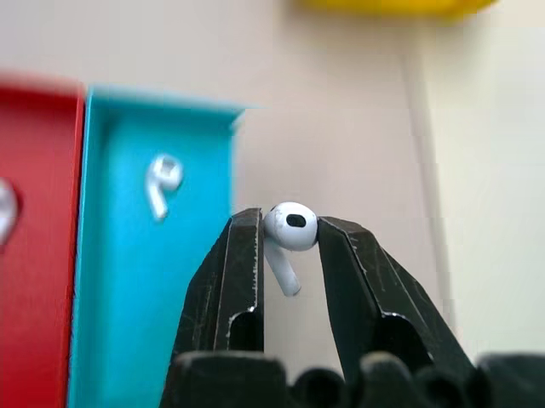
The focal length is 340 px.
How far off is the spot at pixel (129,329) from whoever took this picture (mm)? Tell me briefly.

Depth: 160 millimeters.

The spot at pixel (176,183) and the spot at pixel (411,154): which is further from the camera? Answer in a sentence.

It would be the spot at pixel (411,154).

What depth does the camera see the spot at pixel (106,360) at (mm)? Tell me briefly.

Roughly 155 millimeters.

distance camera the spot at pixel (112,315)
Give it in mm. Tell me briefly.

159 millimeters.

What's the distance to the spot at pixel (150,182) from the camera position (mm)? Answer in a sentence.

Its depth is about 169 millimeters.

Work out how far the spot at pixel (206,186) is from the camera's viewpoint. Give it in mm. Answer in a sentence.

Its depth is about 182 millimeters.

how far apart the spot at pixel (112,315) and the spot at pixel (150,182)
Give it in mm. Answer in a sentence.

That's roughly 67 millimeters.

